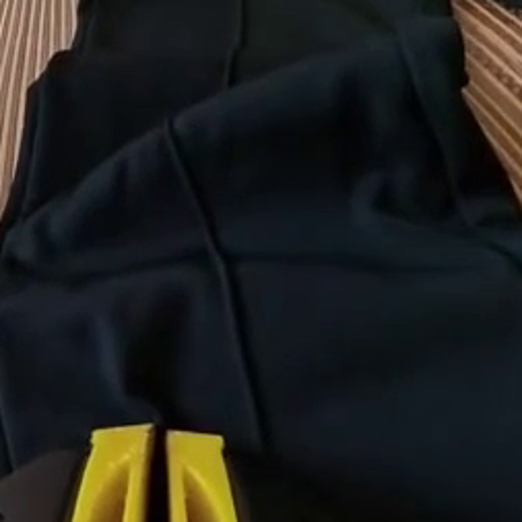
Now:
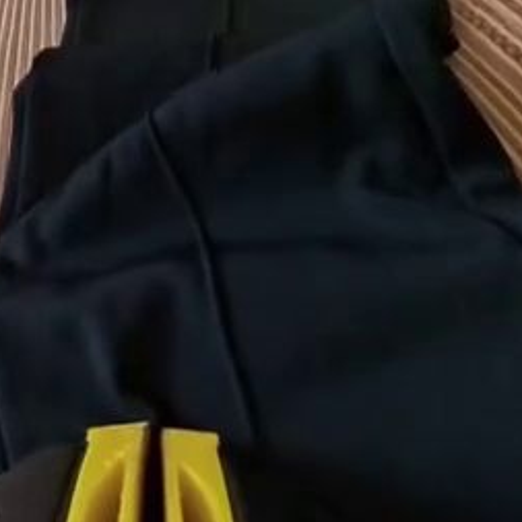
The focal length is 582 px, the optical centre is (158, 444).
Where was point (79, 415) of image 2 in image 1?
[85, 417]
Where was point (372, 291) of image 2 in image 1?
[383, 310]
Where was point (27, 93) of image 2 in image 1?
[41, 94]
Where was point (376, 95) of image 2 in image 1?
[393, 123]
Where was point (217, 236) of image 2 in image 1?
[231, 247]
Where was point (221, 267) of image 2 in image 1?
[235, 277]
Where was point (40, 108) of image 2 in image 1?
[54, 109]
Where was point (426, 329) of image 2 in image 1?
[434, 348]
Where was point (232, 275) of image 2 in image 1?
[245, 285]
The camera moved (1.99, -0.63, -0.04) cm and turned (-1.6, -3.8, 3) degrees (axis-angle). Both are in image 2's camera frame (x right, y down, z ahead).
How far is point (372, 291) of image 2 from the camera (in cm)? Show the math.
Match in image 1: (383, 310)
Lens distortion: too large to triangulate
Depth ≈ 22.9 cm
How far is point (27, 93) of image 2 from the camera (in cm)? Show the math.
Match in image 1: (41, 94)
Lens distortion: too large to triangulate
Depth ≈ 35.5 cm
